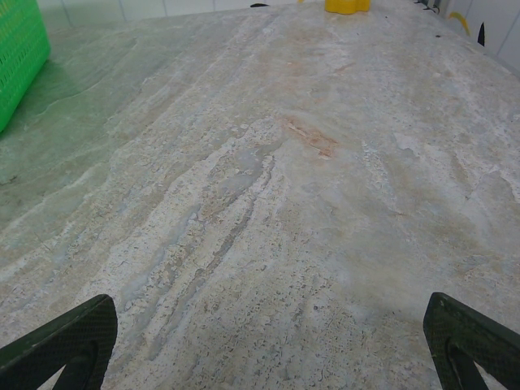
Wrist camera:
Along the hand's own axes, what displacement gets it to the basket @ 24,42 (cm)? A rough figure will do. left 22 centimeters, up 7 centimeters, forward 24 centimeters
